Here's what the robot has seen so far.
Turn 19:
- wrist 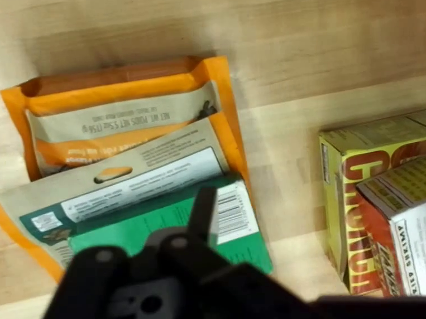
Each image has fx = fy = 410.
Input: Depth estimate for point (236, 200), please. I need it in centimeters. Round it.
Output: 30 centimetres
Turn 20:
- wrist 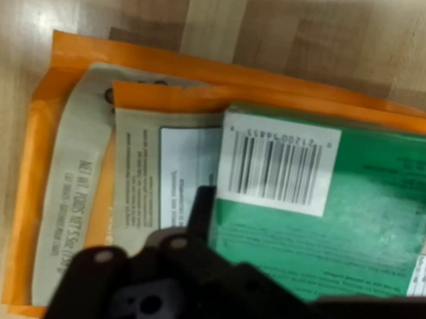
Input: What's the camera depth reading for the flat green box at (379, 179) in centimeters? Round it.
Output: 15 centimetres
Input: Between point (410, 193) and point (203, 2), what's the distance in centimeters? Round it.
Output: 13 centimetres
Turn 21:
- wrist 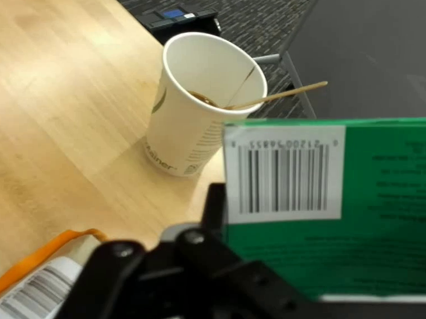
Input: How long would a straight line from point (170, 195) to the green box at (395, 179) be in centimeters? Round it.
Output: 26 centimetres
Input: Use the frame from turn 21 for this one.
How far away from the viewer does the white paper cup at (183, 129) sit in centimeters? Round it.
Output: 32 centimetres
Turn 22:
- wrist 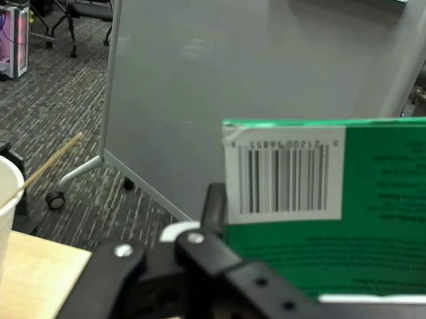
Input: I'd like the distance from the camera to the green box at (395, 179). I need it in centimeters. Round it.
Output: 14 centimetres
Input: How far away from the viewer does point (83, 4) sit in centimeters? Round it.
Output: 415 centimetres
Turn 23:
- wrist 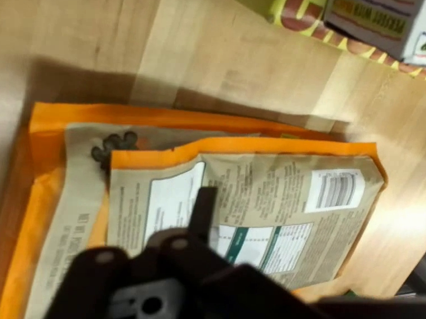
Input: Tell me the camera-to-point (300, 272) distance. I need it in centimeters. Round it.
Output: 31 centimetres
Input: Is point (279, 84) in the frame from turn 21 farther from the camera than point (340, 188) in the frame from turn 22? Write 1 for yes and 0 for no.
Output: 1
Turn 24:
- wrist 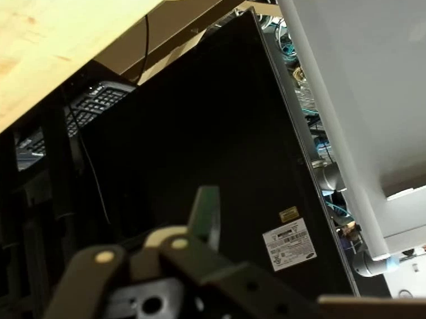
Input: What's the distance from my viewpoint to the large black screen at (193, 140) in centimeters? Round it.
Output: 95 centimetres
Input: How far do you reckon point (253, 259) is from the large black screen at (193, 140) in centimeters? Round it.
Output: 31 centimetres
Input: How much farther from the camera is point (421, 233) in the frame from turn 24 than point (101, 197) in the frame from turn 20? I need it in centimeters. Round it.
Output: 81 centimetres
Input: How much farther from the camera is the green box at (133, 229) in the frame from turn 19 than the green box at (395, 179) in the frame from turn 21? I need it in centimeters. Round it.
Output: 16 centimetres
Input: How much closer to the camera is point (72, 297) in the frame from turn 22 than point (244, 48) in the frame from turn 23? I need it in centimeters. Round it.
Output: 16 centimetres
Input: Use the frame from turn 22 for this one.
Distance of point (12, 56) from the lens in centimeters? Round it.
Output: 326 centimetres
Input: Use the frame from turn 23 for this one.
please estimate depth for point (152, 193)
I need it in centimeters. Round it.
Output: 22 centimetres
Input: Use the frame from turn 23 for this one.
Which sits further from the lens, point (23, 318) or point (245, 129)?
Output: point (245, 129)
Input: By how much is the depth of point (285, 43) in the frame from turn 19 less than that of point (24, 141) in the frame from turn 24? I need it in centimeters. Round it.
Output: 106 centimetres
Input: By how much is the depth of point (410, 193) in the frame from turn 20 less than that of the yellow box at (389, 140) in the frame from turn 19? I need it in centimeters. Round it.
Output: 16 centimetres
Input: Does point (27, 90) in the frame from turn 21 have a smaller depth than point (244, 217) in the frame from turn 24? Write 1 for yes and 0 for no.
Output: 1
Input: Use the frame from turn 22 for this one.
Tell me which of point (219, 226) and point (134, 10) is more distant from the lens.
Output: point (134, 10)
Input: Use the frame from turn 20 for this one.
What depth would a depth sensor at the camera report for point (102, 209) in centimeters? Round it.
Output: 18 centimetres
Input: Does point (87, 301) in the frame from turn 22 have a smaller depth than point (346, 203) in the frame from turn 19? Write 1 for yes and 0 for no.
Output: 1
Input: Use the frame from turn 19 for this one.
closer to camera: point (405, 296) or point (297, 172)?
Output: point (405, 296)
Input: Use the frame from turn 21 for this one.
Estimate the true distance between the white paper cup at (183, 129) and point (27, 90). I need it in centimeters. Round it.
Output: 16 centimetres
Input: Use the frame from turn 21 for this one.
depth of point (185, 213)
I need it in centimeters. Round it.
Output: 37 centimetres
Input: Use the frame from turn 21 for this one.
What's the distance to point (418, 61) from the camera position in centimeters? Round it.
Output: 126 centimetres
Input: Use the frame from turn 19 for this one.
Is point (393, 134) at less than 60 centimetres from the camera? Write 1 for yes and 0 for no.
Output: 1
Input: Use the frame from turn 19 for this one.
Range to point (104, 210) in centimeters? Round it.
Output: 30 centimetres
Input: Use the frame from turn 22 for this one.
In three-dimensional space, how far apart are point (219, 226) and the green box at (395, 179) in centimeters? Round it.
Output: 7 centimetres
